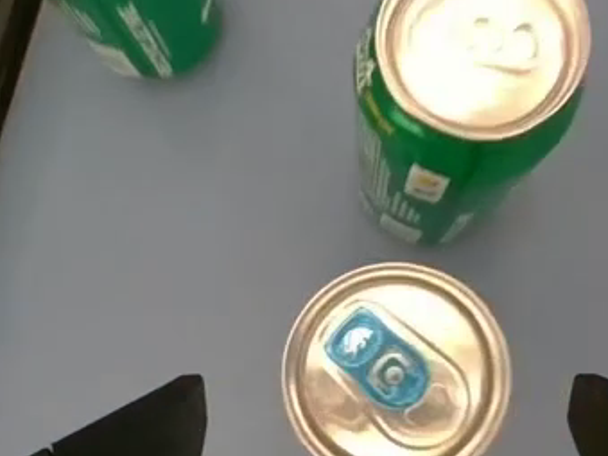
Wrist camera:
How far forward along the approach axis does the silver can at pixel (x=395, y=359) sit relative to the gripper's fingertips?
I'd say 31 millimeters.
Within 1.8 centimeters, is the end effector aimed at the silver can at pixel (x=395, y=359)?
Yep
